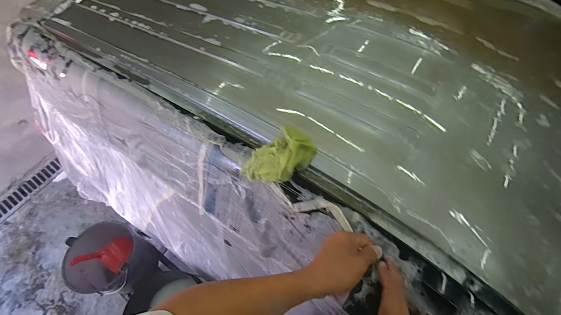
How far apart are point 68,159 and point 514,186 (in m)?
1.660

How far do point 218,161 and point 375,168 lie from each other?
0.371 m

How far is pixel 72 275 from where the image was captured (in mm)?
1088

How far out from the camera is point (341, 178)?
57.2 centimetres

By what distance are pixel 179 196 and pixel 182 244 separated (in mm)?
294

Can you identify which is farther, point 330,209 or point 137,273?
point 137,273

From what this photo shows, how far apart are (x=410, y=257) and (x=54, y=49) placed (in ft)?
4.062

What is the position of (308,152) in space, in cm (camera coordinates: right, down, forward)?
(6.2, -1.1, 55.9)

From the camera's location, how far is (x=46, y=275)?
6.452 feet

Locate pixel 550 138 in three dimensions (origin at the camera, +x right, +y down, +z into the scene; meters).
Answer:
(0.673, -0.046, 0.628)

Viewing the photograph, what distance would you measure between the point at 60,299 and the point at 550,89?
2.984 metres

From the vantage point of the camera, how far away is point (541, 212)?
55.8 cm

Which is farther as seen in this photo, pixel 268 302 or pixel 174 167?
pixel 174 167

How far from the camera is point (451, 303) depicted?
468 mm

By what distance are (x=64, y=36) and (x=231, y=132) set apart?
78.6cm

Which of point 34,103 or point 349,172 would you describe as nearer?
point 349,172

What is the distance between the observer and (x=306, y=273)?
349mm

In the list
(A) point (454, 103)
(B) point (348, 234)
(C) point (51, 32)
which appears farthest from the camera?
(C) point (51, 32)

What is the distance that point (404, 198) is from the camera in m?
0.540

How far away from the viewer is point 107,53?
0.817 meters

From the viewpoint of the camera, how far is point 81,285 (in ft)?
3.680

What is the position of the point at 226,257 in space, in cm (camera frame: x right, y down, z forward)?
(-18.4, 33.9, 85.3)

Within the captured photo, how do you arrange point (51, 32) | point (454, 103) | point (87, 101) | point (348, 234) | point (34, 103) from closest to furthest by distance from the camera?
point (348, 234)
point (454, 103)
point (87, 101)
point (51, 32)
point (34, 103)
